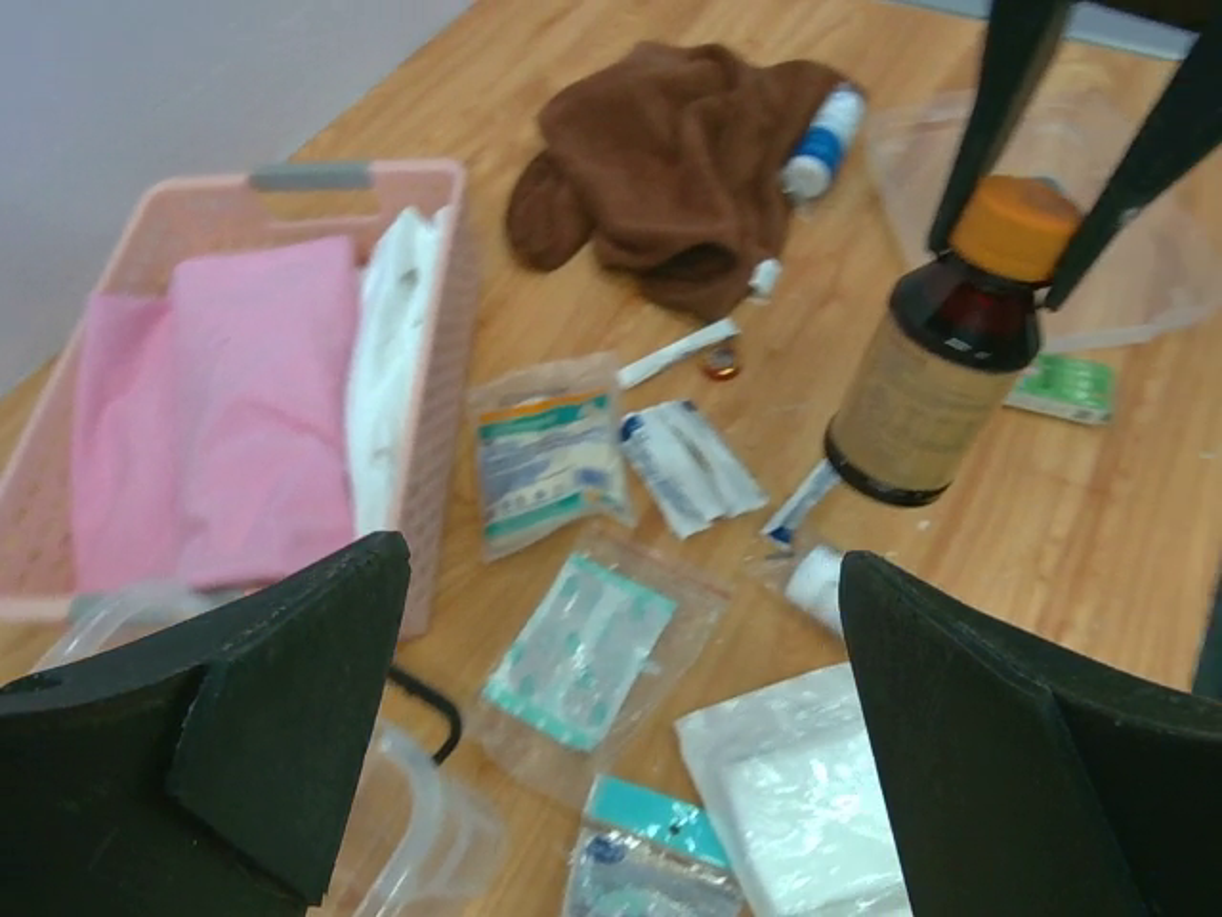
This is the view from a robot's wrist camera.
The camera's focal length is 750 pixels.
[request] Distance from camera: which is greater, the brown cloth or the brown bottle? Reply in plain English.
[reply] The brown cloth is farther.
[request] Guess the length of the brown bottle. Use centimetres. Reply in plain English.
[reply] Around 10.0 centimetres, longest side.
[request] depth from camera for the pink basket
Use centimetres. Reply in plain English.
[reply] 48.1 centimetres from the camera.
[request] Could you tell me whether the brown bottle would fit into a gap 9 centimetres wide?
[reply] Yes
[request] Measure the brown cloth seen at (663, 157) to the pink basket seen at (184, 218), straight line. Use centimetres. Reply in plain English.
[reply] Looks like 32.7 centimetres.
